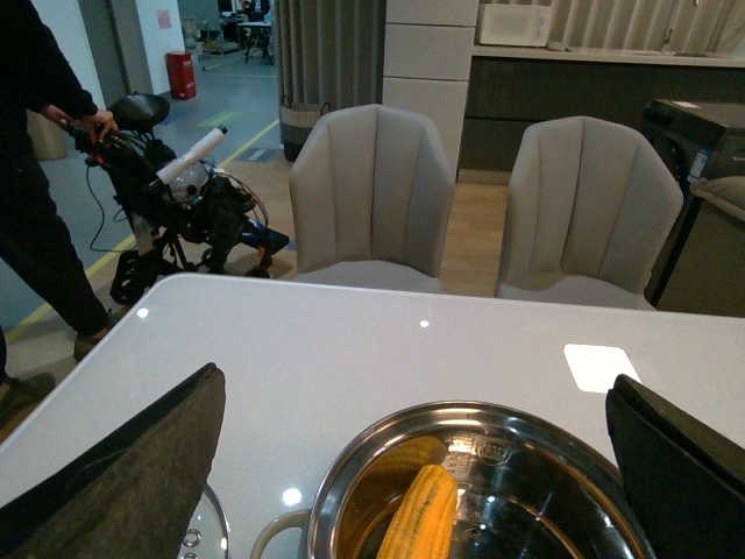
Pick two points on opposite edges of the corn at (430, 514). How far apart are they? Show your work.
True size ≈ 4.3 cm
Edge pixels: (398, 509), (454, 519)
Size in the image = √((454 - 398)² + (519 - 509)²) = 57 px
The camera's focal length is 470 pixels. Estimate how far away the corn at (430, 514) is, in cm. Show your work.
Distance = focal length × true size / size in the image = 470 × 4.3 / 57 = 35.5 cm
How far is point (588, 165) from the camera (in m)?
1.26
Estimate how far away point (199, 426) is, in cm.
8.7
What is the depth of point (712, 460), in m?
0.07
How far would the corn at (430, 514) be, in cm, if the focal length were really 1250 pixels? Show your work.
Distance = focal length × true size / size in the image = 1250 × 4.3 / 57 = 94.3 cm
